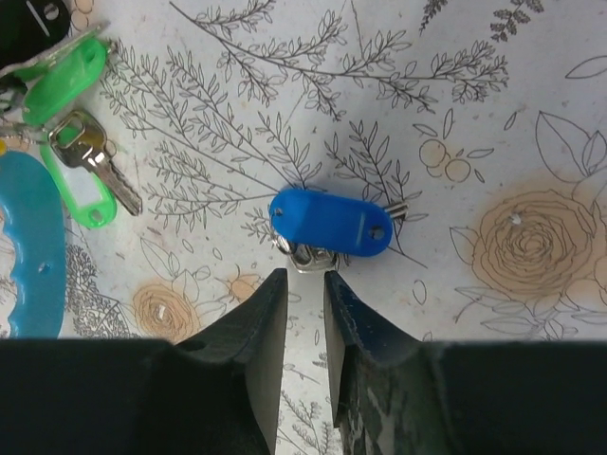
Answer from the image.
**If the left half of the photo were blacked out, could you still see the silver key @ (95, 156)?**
no

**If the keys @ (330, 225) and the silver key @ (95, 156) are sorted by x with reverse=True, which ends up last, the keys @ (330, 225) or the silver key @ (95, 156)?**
the silver key

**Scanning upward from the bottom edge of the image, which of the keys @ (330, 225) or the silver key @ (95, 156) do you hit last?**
the silver key

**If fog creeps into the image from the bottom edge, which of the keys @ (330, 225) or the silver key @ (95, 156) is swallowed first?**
the keys

